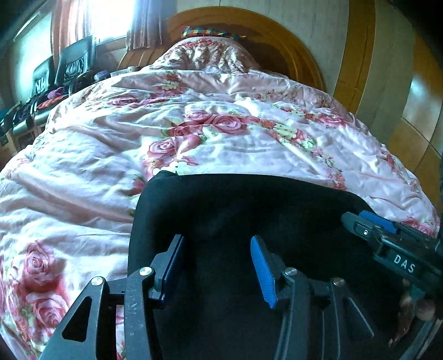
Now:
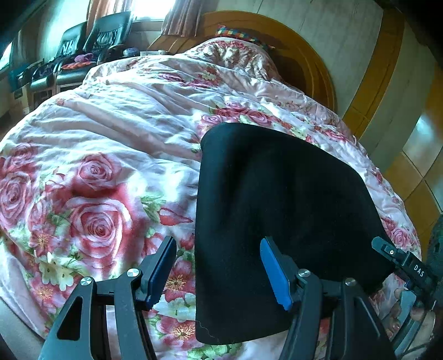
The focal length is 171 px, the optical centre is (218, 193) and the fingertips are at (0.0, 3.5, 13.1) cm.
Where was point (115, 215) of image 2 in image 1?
[61, 312]
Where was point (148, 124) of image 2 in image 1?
[81, 184]
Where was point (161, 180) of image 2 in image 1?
[94, 267]
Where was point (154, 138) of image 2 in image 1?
[87, 203]
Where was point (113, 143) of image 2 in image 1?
[47, 224]
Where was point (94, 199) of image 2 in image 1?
[43, 294]
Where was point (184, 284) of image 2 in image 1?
out of view
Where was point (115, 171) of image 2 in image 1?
[51, 262]
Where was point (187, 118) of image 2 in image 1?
[132, 155]
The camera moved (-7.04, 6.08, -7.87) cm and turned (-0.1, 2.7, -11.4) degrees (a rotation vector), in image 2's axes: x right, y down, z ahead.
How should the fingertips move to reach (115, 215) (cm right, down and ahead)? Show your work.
Same point in image 1: (61, 312)
Lens distortion: too large to triangulate
Depth ≈ 14.7 cm
Right of the camera ≈ -10.2 cm
Down from the camera ≈ 2.2 cm
Offset = (right, down, depth) - fingertips = (-10.2, 2.2, 14.7) - (0.0, 3.5, 13.1) = (-10.2, -1.3, 1.6) cm
If I closed now, would that point be between the fingertips? no
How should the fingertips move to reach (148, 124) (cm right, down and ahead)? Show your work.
Same point in image 1: (81, 184)
Lens distortion: too large to triangulate
Depth ≈ 24.1 cm
Right of the camera ≈ -11.2 cm
Down from the camera ≈ -11.0 cm
Offset = (right, down, depth) - fingertips = (-11.2, -11.0, 24.1) - (0.0, 3.5, 13.1) = (-11.2, -14.5, 11.0) cm
If I closed now, would that point be between the fingertips? no
